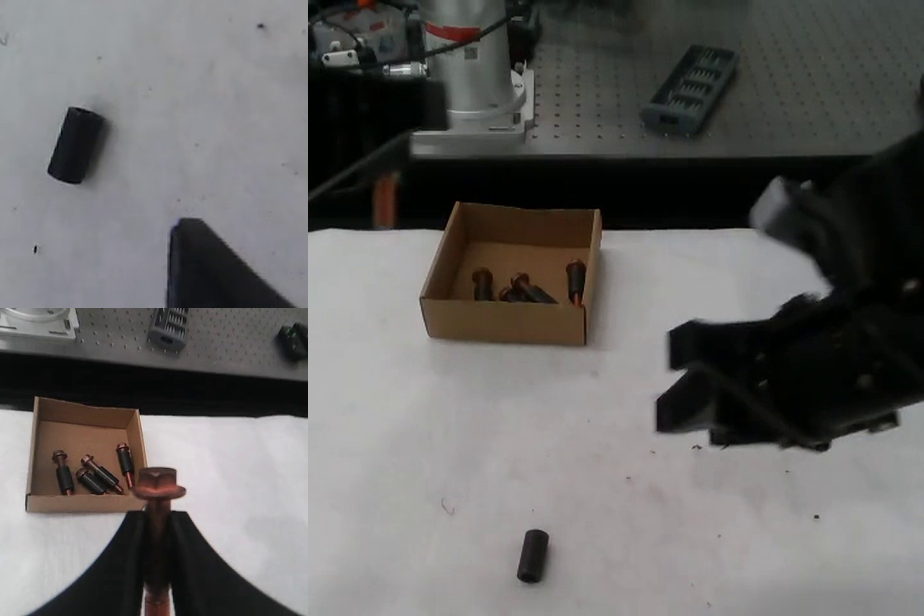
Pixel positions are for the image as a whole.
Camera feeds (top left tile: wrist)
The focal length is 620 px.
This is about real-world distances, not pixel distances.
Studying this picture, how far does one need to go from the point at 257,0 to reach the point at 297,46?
2.6cm

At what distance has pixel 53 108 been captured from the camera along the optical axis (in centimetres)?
30.9

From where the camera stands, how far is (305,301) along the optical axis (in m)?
0.253

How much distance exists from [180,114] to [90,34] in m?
0.063

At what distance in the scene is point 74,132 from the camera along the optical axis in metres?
0.287

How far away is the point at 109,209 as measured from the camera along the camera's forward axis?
0.293m

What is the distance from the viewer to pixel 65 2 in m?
0.307

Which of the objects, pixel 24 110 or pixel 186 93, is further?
pixel 24 110

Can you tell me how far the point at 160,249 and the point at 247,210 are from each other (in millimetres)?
43

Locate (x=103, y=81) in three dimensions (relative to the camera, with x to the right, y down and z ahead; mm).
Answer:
(-24, -34, 295)

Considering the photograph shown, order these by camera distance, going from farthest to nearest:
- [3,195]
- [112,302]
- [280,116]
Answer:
[3,195] → [112,302] → [280,116]

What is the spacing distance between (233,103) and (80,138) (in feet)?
0.236

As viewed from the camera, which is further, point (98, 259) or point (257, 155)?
point (98, 259)

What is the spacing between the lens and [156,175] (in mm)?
282

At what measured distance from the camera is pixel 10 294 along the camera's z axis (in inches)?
12.57

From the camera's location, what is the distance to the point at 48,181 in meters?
0.309

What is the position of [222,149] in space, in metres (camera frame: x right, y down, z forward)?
(0.028, -0.002, 0.268)
